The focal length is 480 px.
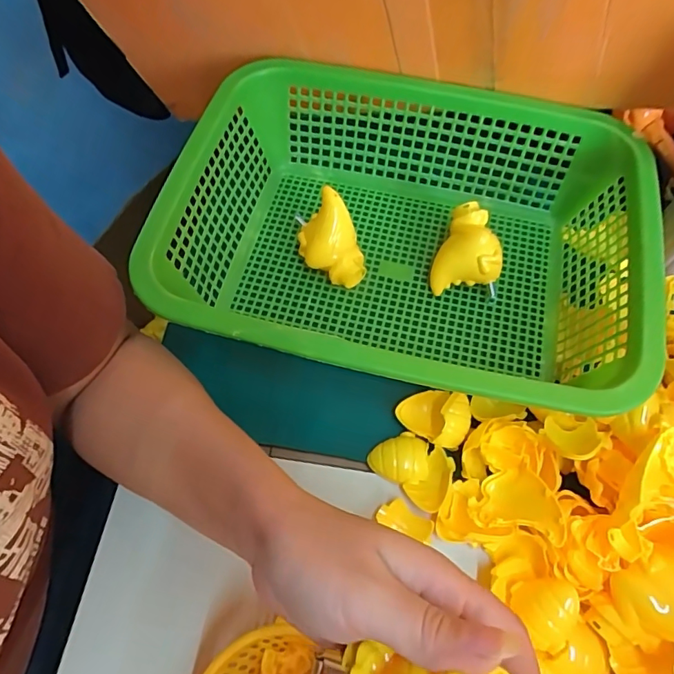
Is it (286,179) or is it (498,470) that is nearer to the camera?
(498,470)

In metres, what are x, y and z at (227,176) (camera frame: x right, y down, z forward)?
(-0.092, -0.134, 0.411)

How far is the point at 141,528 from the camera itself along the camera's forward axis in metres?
0.346

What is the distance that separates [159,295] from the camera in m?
0.313

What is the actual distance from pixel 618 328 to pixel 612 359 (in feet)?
0.076

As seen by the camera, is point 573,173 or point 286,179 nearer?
point 573,173

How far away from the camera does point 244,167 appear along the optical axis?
0.433 m

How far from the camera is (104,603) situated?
1.101 ft

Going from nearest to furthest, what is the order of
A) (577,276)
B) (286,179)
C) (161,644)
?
1. (161,644)
2. (577,276)
3. (286,179)

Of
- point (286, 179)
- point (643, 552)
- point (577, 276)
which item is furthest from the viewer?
point (286, 179)

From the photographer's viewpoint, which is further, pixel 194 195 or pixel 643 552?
pixel 194 195

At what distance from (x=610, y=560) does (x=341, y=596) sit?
0.667 ft

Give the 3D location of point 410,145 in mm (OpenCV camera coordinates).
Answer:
(67, -174, 444)

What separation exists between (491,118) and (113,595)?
1.535 feet

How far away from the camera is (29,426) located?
0.814ft

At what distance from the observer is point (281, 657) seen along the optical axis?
0.897 feet

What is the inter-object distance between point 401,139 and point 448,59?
112 mm

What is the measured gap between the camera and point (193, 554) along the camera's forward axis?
0.338m

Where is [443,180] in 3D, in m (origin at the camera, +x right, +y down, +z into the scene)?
(0.100, -0.147, 0.456)

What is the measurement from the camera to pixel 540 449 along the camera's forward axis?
326mm

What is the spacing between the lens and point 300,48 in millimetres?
406

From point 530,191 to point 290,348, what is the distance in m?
0.285

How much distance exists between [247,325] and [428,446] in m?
0.161
